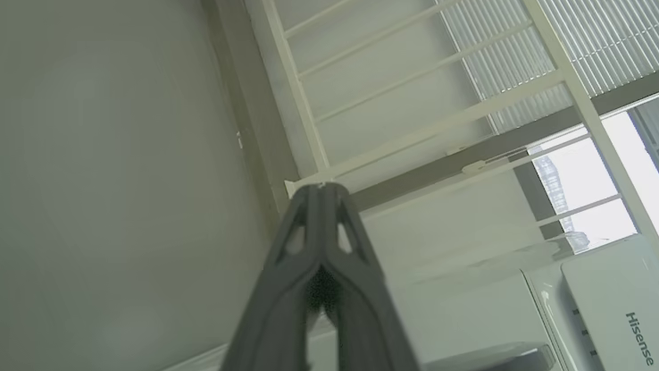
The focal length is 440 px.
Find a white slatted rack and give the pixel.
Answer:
(393,37)

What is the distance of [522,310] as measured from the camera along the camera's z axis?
0.476m

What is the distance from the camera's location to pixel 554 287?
1.539ft

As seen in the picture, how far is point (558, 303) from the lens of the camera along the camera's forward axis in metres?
0.467

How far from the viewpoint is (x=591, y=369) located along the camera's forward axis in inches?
18.40
